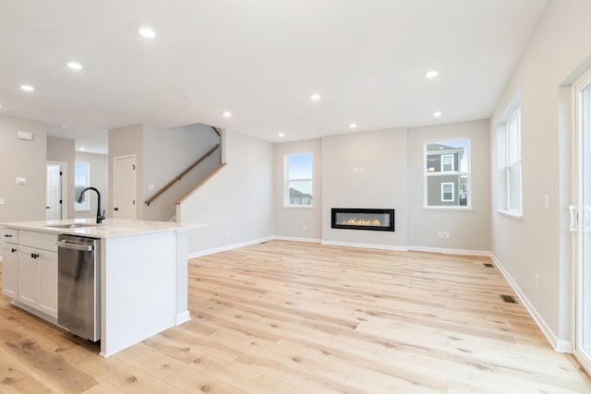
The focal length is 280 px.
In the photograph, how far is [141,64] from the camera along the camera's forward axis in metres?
3.13

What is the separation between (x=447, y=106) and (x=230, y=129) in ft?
14.1

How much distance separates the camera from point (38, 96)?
161 inches

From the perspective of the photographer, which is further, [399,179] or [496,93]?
[399,179]

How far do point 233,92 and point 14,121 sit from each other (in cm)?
446

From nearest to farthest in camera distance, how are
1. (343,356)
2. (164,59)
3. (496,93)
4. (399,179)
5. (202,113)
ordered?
1. (343,356)
2. (164,59)
3. (496,93)
4. (202,113)
5. (399,179)

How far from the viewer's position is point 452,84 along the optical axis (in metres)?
3.79

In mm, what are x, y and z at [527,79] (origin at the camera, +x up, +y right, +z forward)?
(1173, 2322, 2820)

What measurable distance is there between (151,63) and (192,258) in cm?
346

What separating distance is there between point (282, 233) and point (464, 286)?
4858 mm

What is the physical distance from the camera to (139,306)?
2281 millimetres

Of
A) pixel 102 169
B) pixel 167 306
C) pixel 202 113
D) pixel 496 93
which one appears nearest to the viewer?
pixel 167 306

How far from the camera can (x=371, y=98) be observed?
4312mm

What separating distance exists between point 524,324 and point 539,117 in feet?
6.08

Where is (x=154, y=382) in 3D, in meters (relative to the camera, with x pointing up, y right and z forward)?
(-1.16, -0.88, 1.76)

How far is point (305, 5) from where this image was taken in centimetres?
221

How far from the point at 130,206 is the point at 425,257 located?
605 centimetres

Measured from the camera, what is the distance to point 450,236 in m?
5.87

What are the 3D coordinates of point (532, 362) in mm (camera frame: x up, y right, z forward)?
(-1154, 1654, 1970)

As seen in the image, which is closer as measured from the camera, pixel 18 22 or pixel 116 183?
pixel 18 22

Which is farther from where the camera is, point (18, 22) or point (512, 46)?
point (512, 46)

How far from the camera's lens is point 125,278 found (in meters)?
2.17

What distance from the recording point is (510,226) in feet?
12.2
